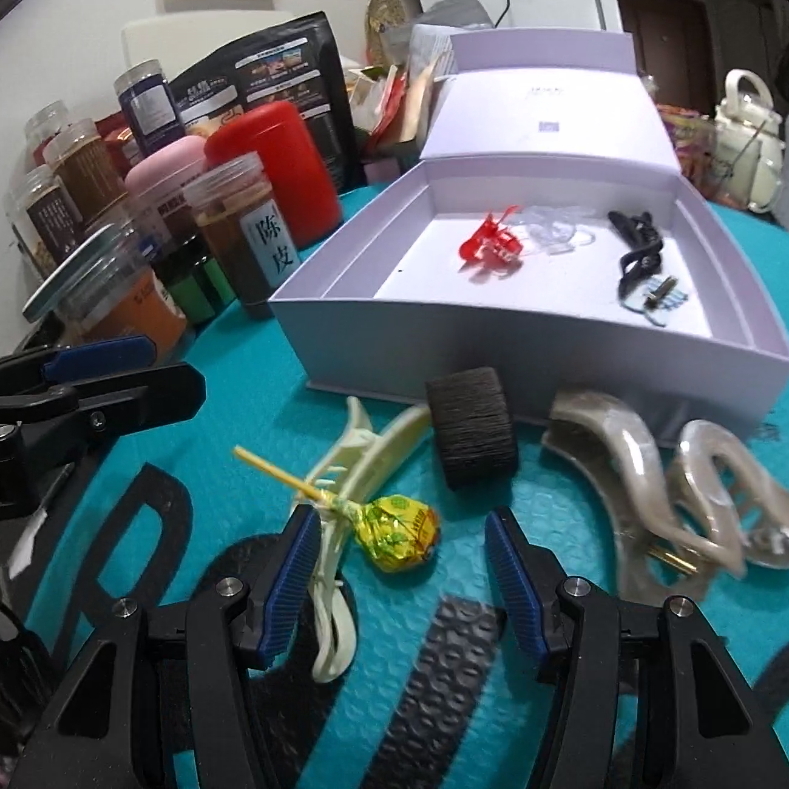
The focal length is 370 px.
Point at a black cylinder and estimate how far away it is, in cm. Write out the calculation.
Position in the image: (475, 434)
Endpoints: (459, 372), (486, 482)
Size in pixels = √((486 − 459)² + (482 − 372)²) = 113 px
Actual size ≈ 3.7 cm
Depth = focal length × actual size / size in pixels = 370 × 3.7 / 113 = 12.1 cm
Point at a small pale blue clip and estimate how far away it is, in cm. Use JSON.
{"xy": [663, 298], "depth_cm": 17.3}
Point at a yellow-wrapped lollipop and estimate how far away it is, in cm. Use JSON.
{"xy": [402, 531], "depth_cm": 11.1}
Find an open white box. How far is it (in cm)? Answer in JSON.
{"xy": [533, 340], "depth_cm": 12.0}
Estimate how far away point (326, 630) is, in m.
0.110
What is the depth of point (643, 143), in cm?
19.7
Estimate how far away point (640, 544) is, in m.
0.091
